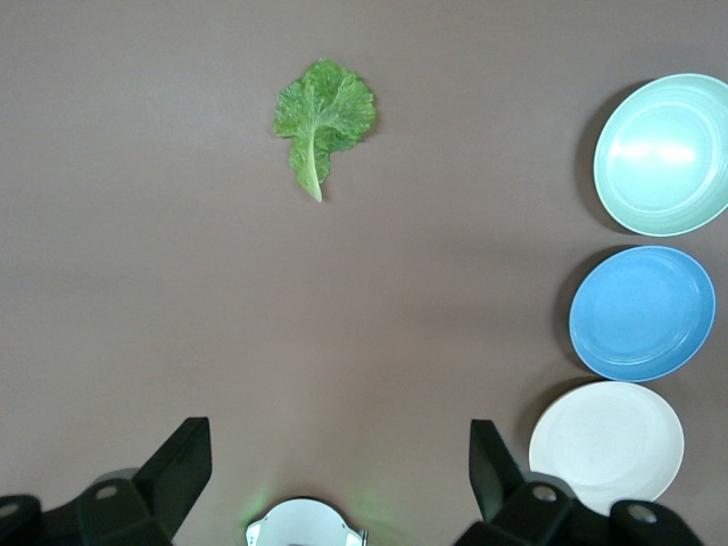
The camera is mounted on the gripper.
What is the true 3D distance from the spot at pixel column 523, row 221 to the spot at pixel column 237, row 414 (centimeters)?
50.9
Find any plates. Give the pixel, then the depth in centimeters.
column 662, row 155, 56.6 centimetres
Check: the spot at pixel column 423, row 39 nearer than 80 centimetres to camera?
Yes
